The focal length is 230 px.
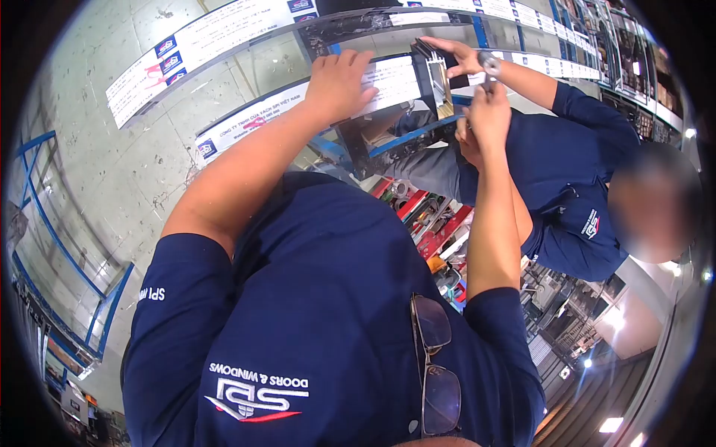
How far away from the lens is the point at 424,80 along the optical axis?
402 millimetres

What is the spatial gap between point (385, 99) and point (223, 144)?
32.5 centimetres

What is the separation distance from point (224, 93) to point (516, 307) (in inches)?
54.04

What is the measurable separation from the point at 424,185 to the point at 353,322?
0.829 metres

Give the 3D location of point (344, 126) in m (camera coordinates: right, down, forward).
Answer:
(-0.028, -0.229, 0.479)

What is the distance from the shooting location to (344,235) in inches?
10.54

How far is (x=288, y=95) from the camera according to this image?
0.341 meters

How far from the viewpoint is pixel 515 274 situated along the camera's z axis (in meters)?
0.312

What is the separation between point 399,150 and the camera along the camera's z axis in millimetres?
549

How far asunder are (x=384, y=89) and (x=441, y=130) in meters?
0.254

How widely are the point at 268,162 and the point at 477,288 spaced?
357mm

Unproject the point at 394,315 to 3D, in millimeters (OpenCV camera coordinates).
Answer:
(34, 80, 197)

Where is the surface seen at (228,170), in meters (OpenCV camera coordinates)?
(-0.144, -0.065, 0.221)

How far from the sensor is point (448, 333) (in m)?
0.171

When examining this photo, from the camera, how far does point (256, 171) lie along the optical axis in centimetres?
23.9

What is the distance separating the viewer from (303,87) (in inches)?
13.58

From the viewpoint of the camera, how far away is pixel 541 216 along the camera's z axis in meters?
0.456
